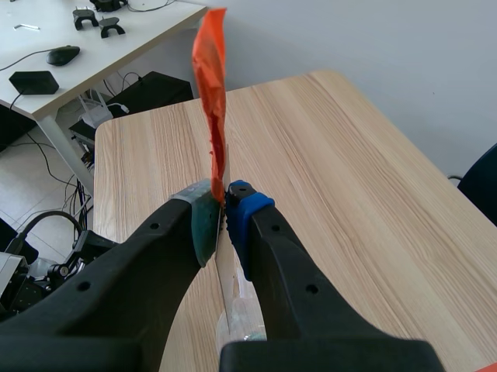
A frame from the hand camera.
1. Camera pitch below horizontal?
about 50 degrees
